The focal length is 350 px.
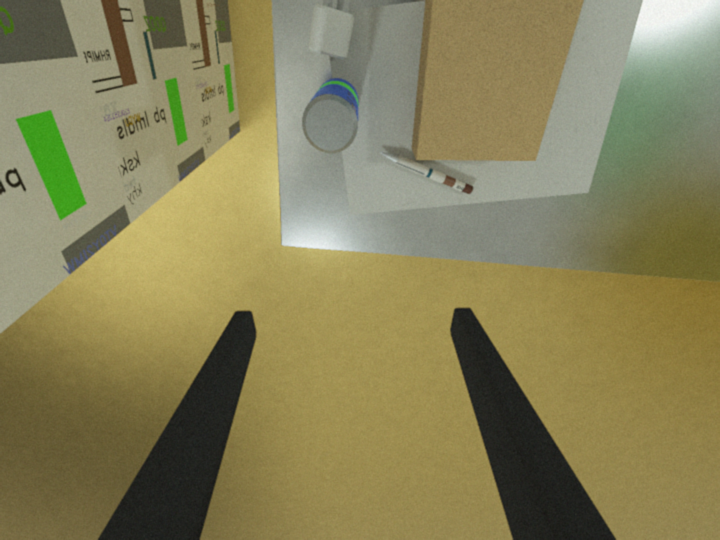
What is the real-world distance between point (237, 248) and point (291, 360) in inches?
26.64

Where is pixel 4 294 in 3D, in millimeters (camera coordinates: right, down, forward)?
(-388, 27, 377)

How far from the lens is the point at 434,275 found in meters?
1.45

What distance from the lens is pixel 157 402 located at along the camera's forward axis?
1.96 metres

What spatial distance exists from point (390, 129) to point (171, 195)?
1.08 metres

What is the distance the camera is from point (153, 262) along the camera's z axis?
141.6 centimetres

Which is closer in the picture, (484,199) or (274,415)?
(484,199)

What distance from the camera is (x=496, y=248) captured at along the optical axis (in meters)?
0.56

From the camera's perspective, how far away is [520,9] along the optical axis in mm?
340

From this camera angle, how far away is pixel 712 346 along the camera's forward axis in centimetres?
168.6

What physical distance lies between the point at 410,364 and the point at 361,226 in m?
1.37

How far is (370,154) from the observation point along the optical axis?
472 millimetres

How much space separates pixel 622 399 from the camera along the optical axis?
1930 mm

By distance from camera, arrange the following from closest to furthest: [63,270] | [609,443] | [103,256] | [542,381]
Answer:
[63,270]
[103,256]
[542,381]
[609,443]

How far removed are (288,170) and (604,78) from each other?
413 mm

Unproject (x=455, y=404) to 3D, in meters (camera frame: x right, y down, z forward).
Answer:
(0.541, 0.762, 1.961)

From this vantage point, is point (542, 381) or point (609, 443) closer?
point (542, 381)
